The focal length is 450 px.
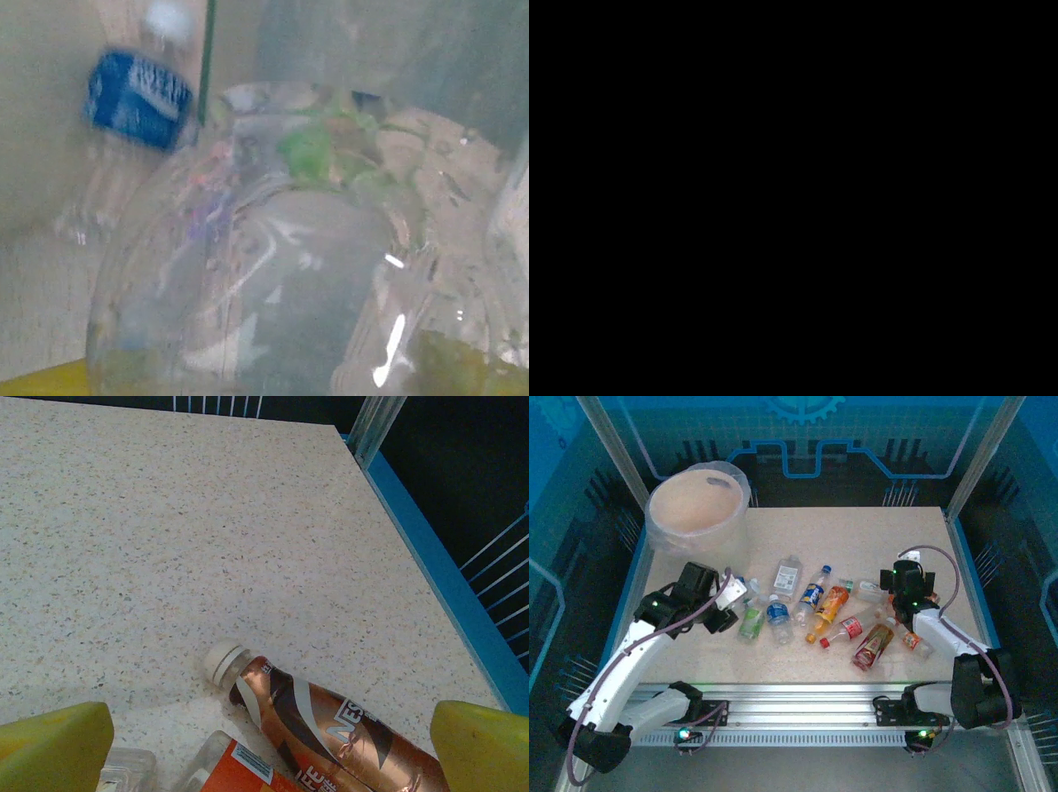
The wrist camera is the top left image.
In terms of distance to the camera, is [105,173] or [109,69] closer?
[109,69]

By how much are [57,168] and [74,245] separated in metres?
0.064

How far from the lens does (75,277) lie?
33.3 cm

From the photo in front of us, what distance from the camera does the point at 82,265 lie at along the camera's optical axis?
332 millimetres

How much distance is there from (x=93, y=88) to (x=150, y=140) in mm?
45

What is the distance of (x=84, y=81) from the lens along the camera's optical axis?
0.885 ft

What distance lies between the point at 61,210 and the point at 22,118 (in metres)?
0.119

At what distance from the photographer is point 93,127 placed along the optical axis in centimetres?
28.6

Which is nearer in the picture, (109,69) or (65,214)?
(109,69)

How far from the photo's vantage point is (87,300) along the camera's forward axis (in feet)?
1.083

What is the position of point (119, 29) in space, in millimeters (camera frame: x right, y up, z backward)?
(-108, 126, -334)

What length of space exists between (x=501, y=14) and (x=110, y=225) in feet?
1.151

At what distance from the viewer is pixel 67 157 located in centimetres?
29.6

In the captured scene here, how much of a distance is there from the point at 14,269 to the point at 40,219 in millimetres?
47

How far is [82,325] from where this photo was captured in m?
0.330

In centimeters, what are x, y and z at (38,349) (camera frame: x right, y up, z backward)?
(-17.3, -11.6, -33.9)

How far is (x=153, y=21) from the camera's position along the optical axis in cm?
27.9

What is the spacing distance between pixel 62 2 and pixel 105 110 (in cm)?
8.6

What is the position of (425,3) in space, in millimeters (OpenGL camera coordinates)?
(135, 163, -372)

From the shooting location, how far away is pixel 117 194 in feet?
1.072
